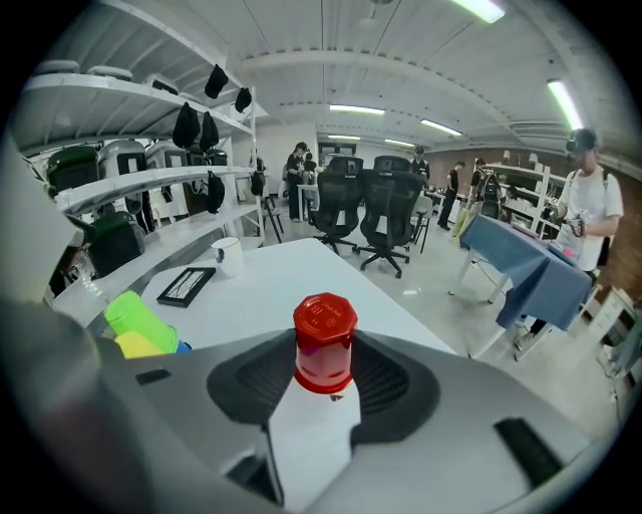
How far would I have to move to get from the spot at pixel (x=240, y=162) to the red cup at (x=324, y=342) in a straight line? No need to be exact.
229 inches
Could you estimate how far the red cup at (x=324, y=342) is from the camera? No need to be exact.
4 inches
Of the spot at pixel (x=322, y=376) and the spot at pixel (x=286, y=145), which one is farther from the camera?
The spot at pixel (x=286, y=145)
distance from camera to the spot at pixel (x=240, y=162)? No need to be exact.
162 inches
